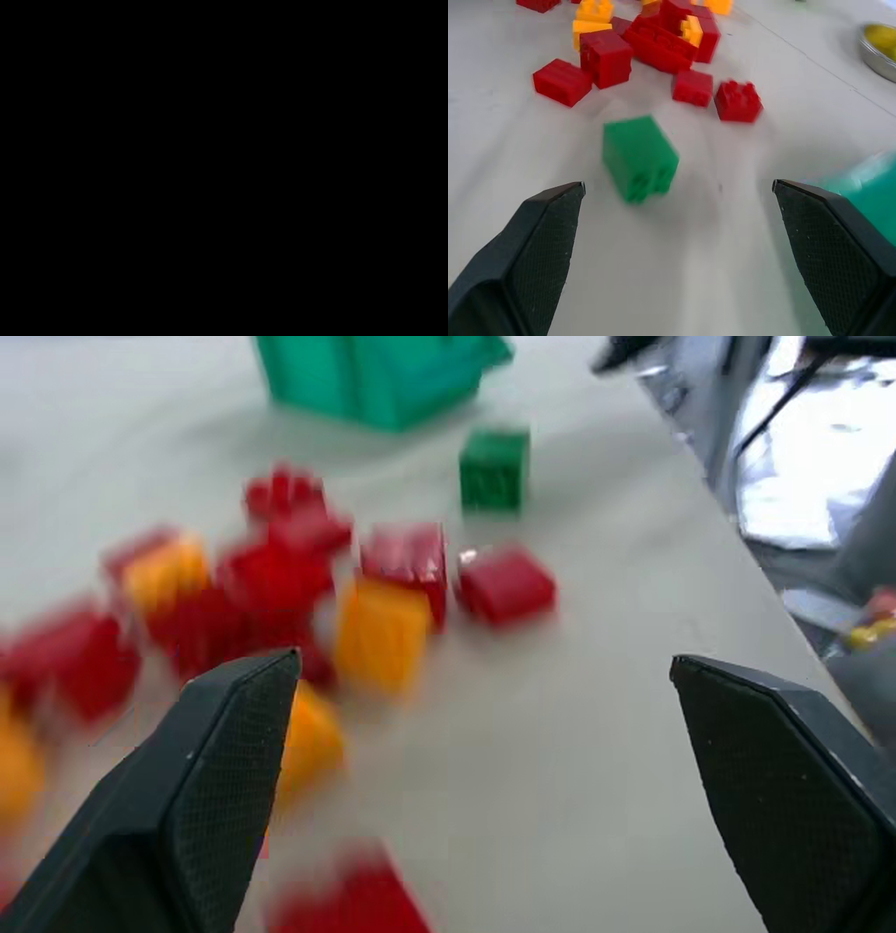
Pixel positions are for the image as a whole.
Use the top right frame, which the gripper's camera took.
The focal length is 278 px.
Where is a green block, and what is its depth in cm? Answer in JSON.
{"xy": [639, 158], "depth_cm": 14.4}
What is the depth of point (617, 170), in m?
0.155
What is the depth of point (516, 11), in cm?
25.6
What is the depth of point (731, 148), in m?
0.212
